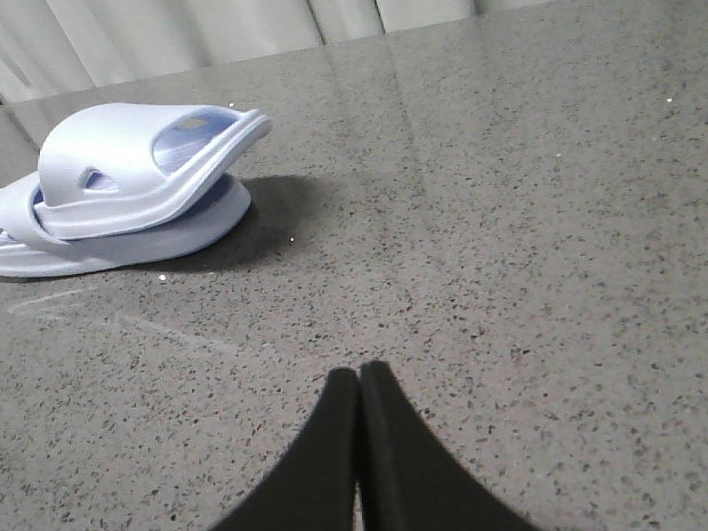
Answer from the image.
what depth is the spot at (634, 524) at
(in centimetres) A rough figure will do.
17 cm
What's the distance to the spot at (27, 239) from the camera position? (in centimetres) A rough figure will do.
37 cm
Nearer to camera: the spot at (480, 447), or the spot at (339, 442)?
The spot at (339, 442)
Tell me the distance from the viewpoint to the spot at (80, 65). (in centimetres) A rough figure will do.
78 cm
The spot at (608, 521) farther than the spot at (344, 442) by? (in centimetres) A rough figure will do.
9 cm
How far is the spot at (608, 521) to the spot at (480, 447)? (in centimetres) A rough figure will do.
5 cm
